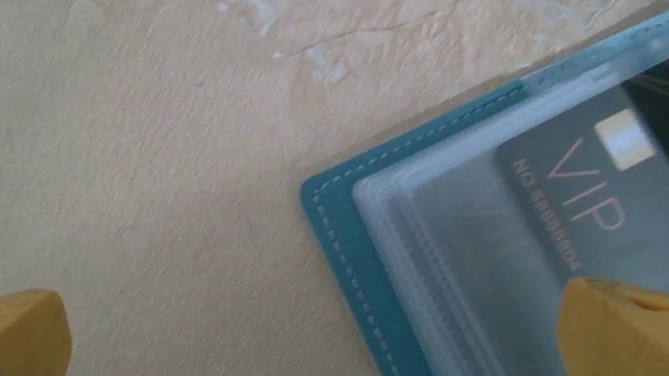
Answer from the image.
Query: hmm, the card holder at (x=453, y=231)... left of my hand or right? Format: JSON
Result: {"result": "right"}
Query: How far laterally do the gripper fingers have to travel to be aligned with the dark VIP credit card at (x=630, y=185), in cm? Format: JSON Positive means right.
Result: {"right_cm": 6.7}
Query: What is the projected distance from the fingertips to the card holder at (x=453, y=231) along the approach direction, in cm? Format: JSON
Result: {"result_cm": 2.6}
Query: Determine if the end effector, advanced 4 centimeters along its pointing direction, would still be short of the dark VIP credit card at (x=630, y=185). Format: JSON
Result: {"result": false}
